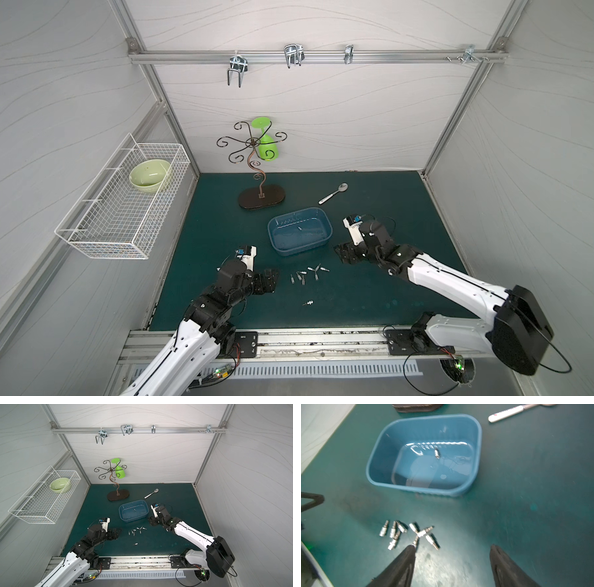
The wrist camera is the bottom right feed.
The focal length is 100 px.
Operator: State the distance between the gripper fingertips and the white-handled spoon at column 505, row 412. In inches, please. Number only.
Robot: 13.5
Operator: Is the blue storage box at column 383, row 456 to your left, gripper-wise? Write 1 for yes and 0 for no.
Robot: 1
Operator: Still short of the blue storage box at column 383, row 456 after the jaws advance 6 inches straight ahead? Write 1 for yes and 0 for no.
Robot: 1
